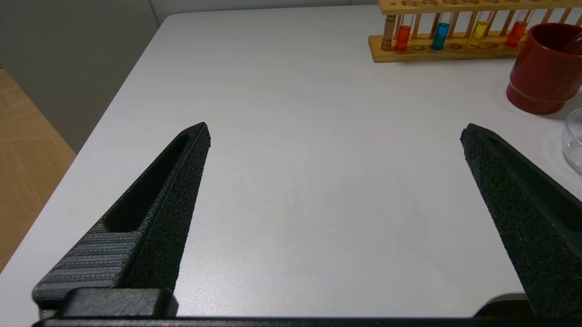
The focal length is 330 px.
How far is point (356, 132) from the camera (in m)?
0.40
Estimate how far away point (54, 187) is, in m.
1.36
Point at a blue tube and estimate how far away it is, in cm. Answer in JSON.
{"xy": [444, 26], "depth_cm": 49.8}
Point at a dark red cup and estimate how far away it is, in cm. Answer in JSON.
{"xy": [549, 73], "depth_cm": 38.2}
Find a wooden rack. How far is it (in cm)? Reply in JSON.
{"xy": [430, 6], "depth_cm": 45.3}
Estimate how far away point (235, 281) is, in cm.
28.1
